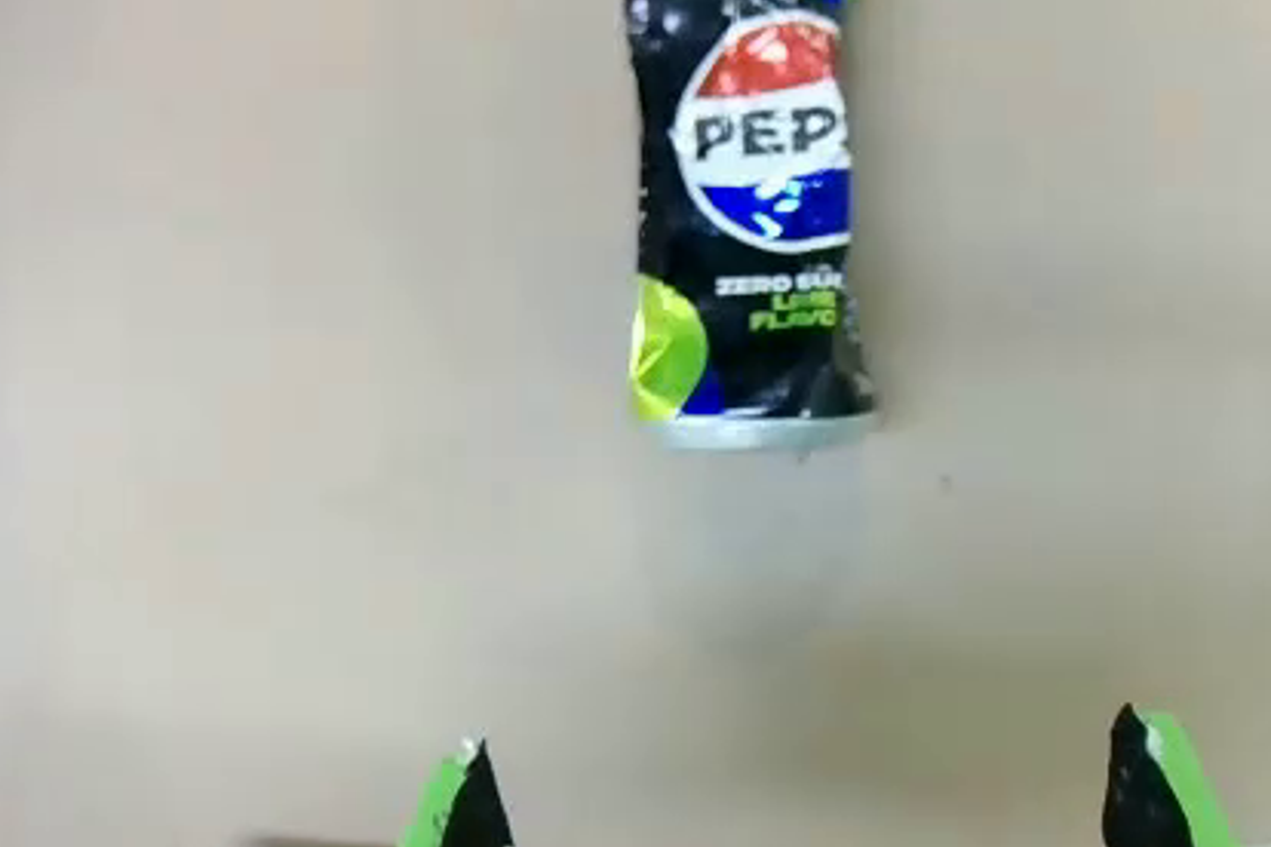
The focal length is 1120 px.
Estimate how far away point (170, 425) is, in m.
0.270
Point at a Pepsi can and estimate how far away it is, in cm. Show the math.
Position in the image: (756, 170)
Edges: (638, 166), (850, 162)
Size in pixels = √((850 - 638)² + (166 - 162)²) = 212 px
Physical size ≈ 4.2 cm
Depth = focal length · physical size / size in pixels = 1120 · 4.2 / 212 = 22.2 cm
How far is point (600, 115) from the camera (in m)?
0.253
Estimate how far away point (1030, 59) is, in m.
0.244
